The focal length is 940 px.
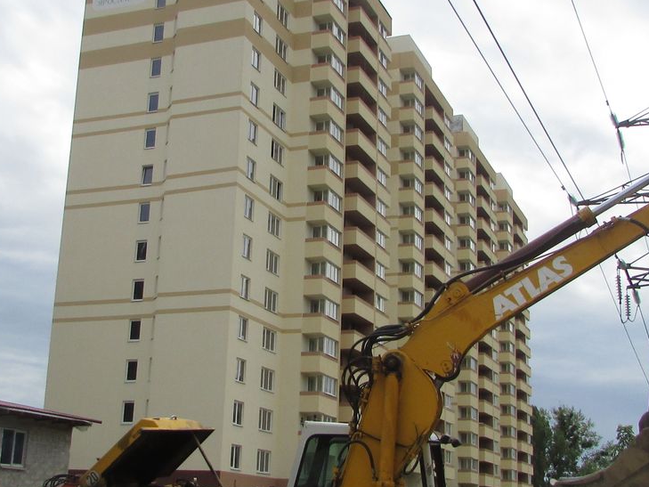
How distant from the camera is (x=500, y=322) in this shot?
36.9 feet

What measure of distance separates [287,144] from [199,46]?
8.25 metres

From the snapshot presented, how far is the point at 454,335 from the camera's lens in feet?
37.1

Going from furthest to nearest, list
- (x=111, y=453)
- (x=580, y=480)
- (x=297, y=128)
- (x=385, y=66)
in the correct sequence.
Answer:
(x=385, y=66)
(x=297, y=128)
(x=111, y=453)
(x=580, y=480)

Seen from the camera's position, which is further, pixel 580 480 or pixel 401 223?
pixel 401 223

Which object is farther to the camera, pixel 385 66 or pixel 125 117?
pixel 385 66

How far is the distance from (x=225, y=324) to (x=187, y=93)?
44.1 ft

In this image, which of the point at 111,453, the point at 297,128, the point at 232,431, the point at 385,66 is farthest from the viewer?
the point at 385,66

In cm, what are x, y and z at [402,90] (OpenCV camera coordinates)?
(629, -1232, 7548)

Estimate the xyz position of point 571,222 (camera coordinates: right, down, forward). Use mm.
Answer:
(3029, -264, 11576)

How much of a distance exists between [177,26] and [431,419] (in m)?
46.1

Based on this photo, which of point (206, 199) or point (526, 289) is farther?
point (206, 199)

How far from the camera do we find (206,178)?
50570mm

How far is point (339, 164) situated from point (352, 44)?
9.11 metres

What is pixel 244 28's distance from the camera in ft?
171

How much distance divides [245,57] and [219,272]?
1226cm

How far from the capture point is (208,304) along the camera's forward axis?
4844 centimetres

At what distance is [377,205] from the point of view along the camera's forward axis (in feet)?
216

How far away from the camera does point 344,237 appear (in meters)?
60.5

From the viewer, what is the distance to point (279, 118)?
56.7 metres

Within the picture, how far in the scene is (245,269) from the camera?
166 feet

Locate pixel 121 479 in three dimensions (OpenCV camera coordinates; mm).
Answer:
(-2729, 3168, 12622)

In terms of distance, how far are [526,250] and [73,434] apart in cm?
4118
